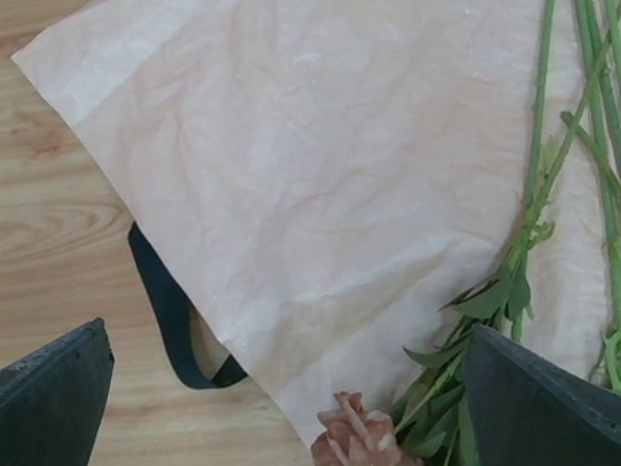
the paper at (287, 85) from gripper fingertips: 26.2 cm
